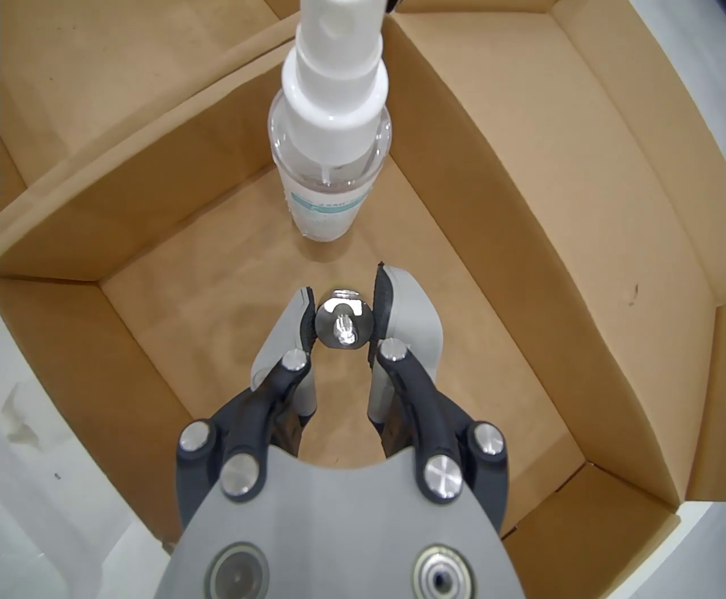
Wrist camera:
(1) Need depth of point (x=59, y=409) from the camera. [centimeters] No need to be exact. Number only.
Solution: 10
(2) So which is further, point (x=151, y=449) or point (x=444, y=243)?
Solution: point (x=444, y=243)
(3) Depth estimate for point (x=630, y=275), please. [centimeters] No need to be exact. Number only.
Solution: 15
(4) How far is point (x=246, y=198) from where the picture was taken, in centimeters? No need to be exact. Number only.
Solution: 17
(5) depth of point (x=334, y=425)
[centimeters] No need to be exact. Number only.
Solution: 18
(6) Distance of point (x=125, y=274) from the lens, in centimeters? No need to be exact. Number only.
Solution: 17
